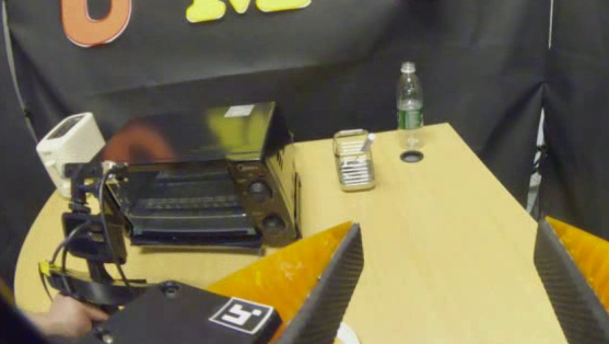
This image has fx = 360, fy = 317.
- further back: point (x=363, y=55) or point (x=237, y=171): Point (x=363, y=55).
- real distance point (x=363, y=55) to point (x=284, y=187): 54.8 cm.
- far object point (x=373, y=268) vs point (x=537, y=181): Point (x=537, y=181).
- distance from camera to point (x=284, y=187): 60.1 cm.
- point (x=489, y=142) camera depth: 106.6 cm.
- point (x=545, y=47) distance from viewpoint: 85.6 cm.
